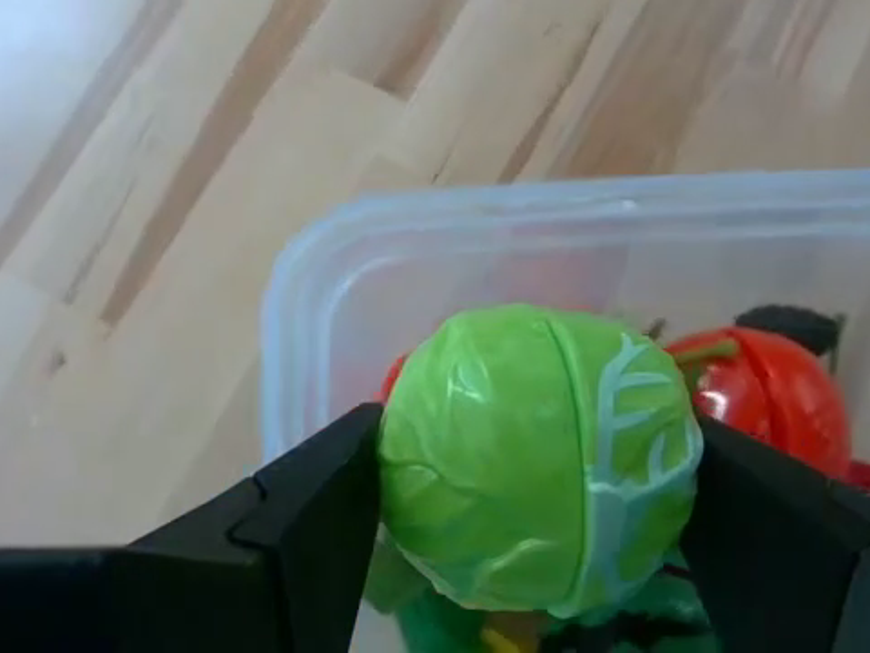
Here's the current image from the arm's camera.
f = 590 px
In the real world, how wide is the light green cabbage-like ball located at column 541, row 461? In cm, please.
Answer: 4.8 cm.
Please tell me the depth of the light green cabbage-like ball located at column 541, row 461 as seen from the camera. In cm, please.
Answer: 8.3 cm.
